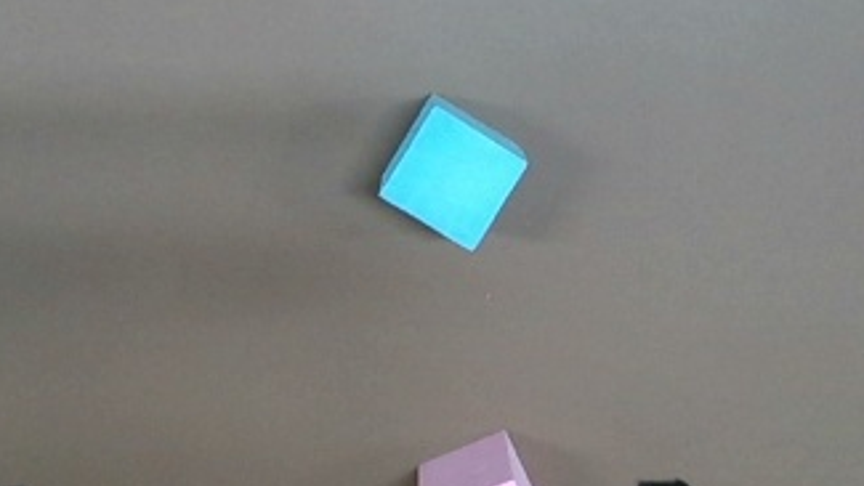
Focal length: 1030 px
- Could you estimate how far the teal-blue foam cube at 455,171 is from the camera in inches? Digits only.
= 21.9
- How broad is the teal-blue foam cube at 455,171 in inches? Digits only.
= 2.5
